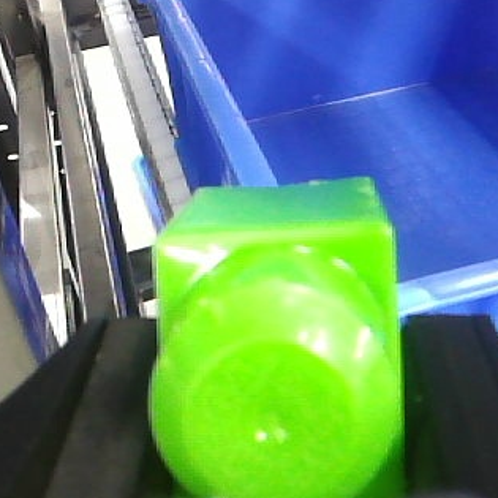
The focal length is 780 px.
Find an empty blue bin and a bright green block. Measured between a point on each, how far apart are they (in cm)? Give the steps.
Empty blue bin: at (454, 143), depth ≈ 61.1 cm
Bright green block: at (274, 372), depth ≈ 8.4 cm
Difference across the image ≈ 14.3 cm
Depth difference = 61.1 − 8.4 = 52.7 cm
Straight-line distance = √(difference across the image² + depth difference²) = √(14.3² + 52.7²) = 54.6 cm
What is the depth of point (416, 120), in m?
0.644
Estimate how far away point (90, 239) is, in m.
0.543
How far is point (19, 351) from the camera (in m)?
0.249
